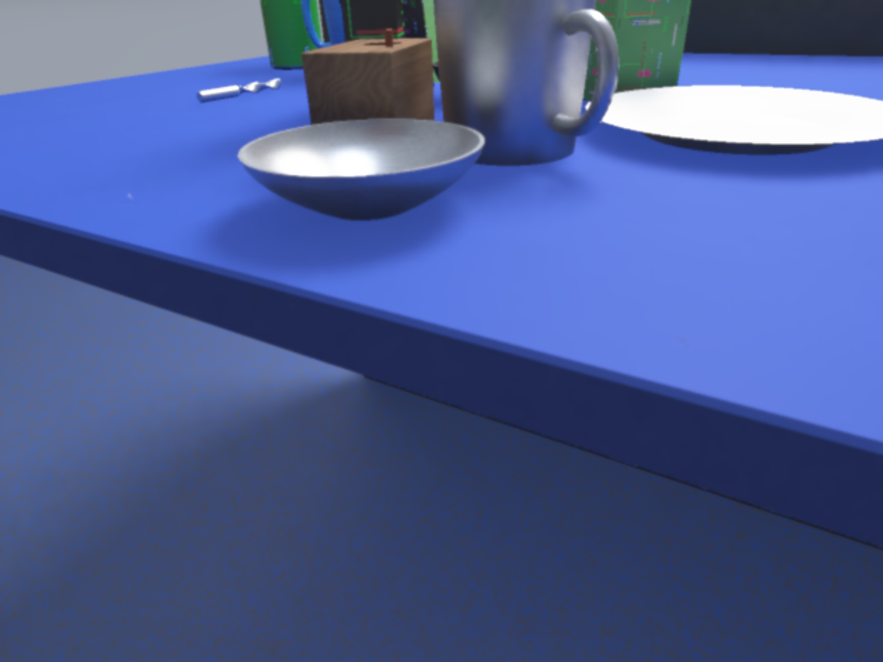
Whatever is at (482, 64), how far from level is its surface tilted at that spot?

87 degrees.

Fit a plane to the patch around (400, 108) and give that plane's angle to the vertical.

0 degrees.

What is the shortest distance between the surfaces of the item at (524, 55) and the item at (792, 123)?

0.015 metres.

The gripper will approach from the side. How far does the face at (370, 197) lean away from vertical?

44 degrees.

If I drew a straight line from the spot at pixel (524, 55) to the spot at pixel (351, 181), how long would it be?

0.143 metres.

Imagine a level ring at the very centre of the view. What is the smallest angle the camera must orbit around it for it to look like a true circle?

60 degrees.

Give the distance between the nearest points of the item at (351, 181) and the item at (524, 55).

0.033 metres.

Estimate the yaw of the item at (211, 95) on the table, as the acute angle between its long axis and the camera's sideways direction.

51 degrees.

